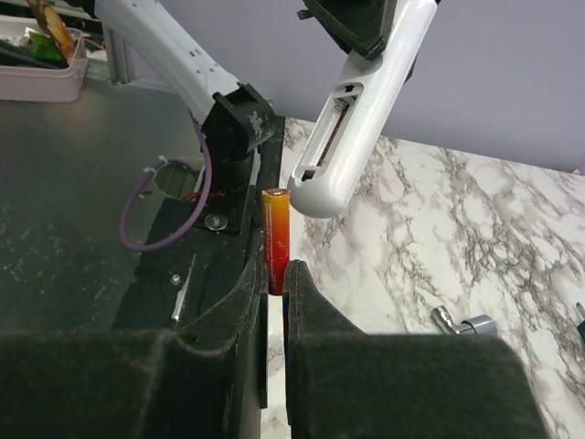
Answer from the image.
| depth of the point at column 553, row 370 | 16.8 in |
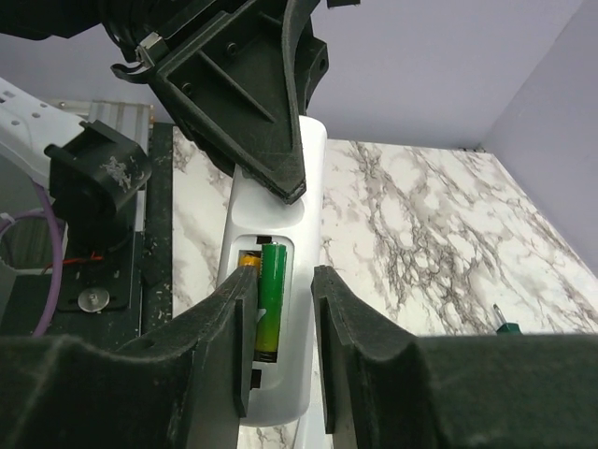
| depth of the point at column 115, row 22 | 8.7 in |
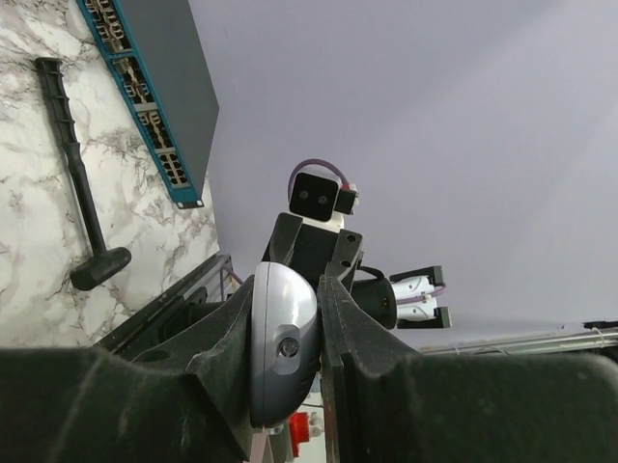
| depth of the point at column 505, row 307 | 34.8 in |
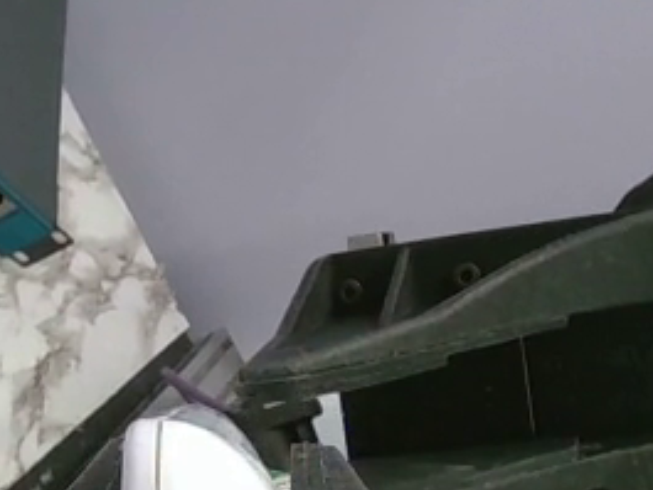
| depth of the point at column 545, row 171 | 32.1 in |
